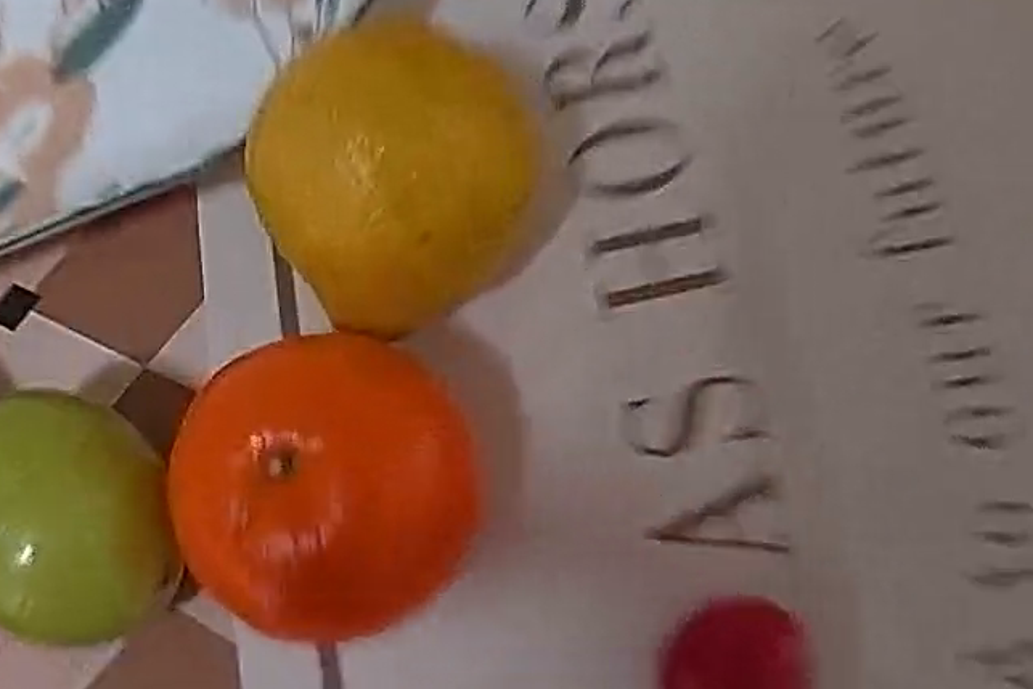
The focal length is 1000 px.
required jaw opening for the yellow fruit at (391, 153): 6 centimetres
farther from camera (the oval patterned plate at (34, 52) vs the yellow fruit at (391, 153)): the oval patterned plate
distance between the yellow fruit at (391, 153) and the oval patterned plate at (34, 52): 17 centimetres
